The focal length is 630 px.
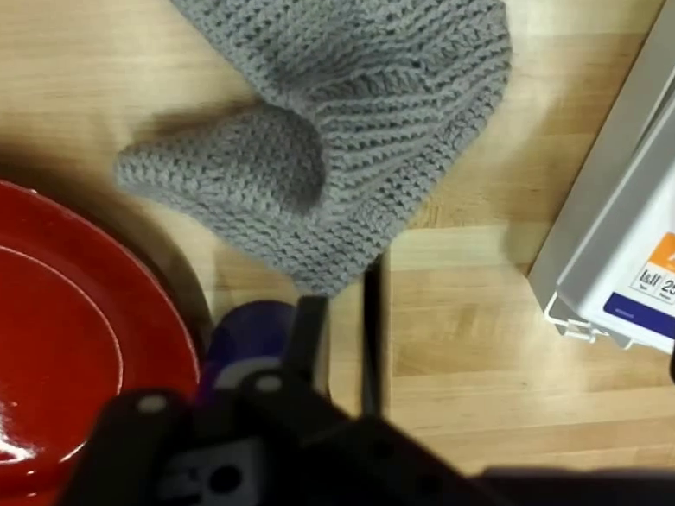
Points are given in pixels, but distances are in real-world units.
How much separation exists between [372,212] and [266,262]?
62 mm

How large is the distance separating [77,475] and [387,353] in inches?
12.38

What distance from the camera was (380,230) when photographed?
0.34 metres

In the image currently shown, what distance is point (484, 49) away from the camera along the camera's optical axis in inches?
11.46

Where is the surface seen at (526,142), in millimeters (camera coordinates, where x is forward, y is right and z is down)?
(337, 103, -60)

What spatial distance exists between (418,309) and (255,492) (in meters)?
0.28

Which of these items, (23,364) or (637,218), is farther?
(23,364)

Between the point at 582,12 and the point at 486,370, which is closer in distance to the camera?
the point at 582,12

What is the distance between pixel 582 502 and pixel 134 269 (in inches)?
11.11

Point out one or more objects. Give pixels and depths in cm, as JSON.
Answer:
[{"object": "cloth", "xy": [353, 114], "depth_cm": 26.6}]

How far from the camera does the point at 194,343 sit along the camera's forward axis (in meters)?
0.38

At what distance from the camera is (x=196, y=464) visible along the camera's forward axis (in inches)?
4.35

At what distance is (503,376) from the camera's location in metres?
0.41

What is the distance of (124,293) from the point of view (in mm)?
348

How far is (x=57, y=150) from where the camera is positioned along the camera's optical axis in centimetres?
32.8

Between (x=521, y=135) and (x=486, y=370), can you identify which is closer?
(x=521, y=135)

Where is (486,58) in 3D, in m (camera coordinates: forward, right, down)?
(0.293, 0.070, -0.092)

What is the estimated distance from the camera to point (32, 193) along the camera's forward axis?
1.023 ft
